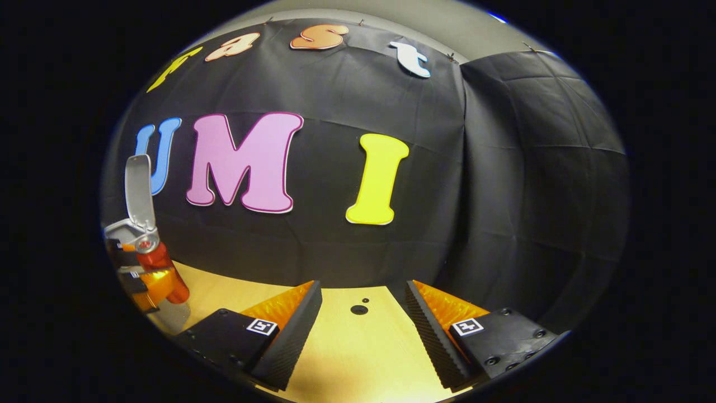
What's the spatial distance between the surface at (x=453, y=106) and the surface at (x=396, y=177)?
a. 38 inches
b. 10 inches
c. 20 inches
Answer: c. 20 inches
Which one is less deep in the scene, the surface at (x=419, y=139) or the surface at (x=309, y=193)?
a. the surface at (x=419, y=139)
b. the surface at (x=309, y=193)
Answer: b. the surface at (x=309, y=193)
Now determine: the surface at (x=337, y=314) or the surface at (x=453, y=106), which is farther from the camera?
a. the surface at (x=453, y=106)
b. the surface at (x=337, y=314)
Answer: a. the surface at (x=453, y=106)
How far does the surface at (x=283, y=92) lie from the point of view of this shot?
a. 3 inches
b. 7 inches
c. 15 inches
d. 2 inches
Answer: c. 15 inches
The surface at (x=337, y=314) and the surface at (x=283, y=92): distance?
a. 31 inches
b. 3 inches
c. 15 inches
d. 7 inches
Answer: a. 31 inches
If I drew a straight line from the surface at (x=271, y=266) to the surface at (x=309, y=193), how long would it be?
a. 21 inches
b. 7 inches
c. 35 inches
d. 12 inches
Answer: d. 12 inches
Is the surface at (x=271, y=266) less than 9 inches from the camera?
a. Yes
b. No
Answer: b. No
